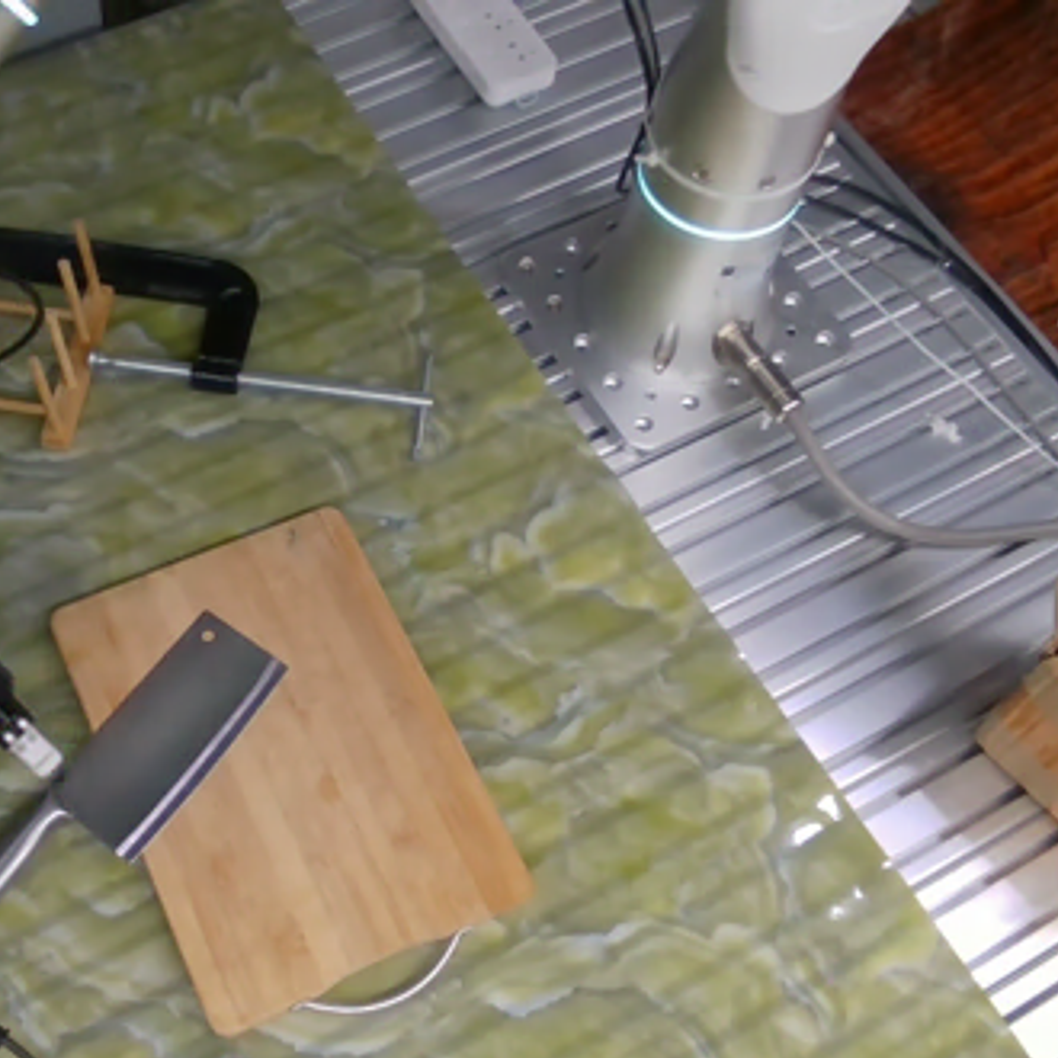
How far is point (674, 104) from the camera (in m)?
1.02
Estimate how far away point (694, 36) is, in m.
0.98
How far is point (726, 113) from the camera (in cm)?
98.3
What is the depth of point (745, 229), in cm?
107.4
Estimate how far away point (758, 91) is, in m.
0.96
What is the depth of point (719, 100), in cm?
97.8
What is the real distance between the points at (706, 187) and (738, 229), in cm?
5.0
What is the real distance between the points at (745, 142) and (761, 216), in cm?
8.1
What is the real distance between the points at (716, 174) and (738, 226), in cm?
5.5
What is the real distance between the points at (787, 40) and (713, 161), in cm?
12.0
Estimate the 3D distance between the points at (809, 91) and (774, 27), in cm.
7.4
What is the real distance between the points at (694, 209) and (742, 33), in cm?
16.8
